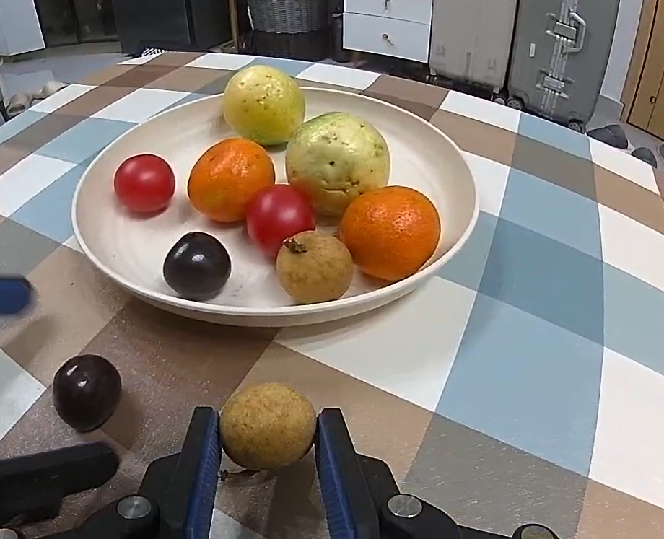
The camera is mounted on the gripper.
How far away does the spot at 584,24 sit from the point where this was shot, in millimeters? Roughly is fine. 1133 mm
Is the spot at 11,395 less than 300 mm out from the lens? Yep
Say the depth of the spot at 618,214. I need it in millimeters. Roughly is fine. 248 mm
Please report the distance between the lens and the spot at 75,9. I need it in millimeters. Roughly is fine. 2009 mm
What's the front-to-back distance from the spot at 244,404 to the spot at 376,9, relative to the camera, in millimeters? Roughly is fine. 1367 mm
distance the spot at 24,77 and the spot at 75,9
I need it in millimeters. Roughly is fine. 534 mm
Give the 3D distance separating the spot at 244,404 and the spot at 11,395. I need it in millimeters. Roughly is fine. 108 mm
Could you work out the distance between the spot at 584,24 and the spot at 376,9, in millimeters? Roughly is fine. 765 mm
